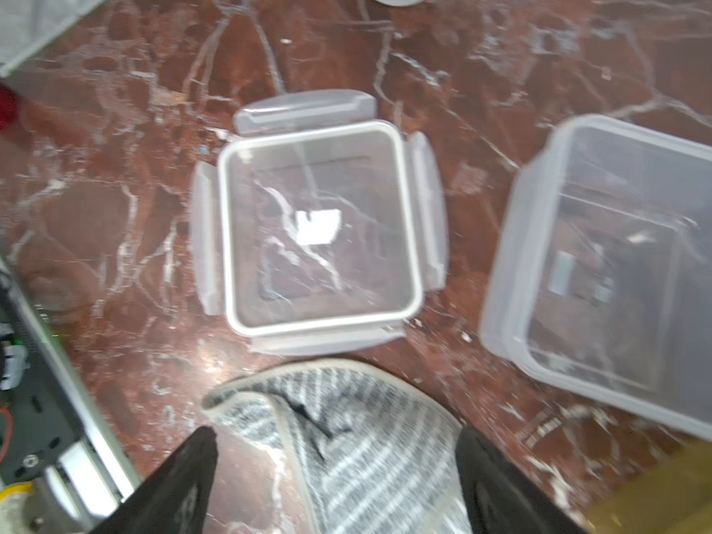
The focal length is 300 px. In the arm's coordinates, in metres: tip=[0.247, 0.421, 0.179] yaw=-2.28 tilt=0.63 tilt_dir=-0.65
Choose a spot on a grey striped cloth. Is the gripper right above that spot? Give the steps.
Grey striped cloth: at (365, 436)
Going straight down, the gripper lands at: (343, 367)
Error right in the picture ≈ 0.018 m
Error up in the picture ≈ -0.047 m
Picture right, in the arm's axes = (cos(yaw), sin(yaw)) = (cos(-2.28), sin(-2.28)) = (-0.651, -0.759)
Picture up, in the arm's axes = (-sin(yaw), cos(yaw)) = (0.759, -0.651)
Move = error right × picture right + error up × picture up = 0.018 × (-0.651, -0.759) + (-0.047) × (0.759, -0.651) = (-0.047, 0.017) m
Target = tip + move = (0.247, 0.421) + (-0.047, 0.017) = (0.200, 0.438) m
Length of the move = √((-0.047)² + 0.017²) = 0.050 m
Lined up (within 0.02 m)? 0.050 ≥ 0.02, so no
